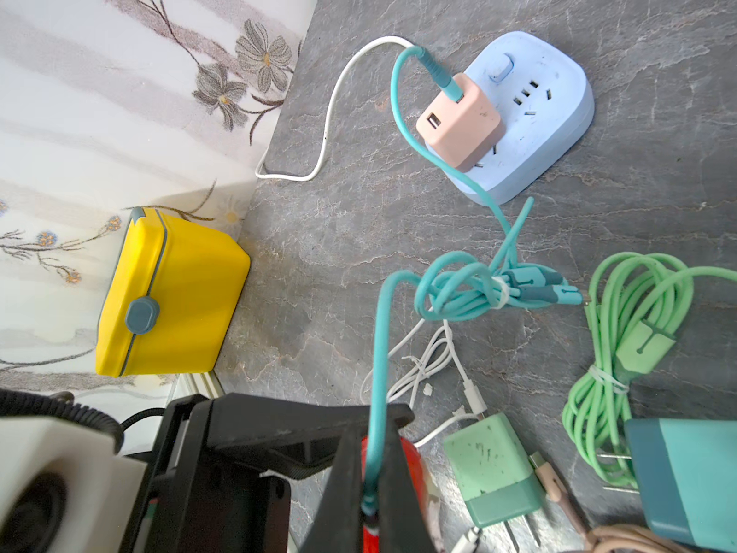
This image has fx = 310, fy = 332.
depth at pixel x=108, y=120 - 467 mm
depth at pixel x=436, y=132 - 190 mm
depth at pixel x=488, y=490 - 177 mm
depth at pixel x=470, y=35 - 286 mm
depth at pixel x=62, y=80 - 424 mm
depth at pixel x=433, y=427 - 240 mm
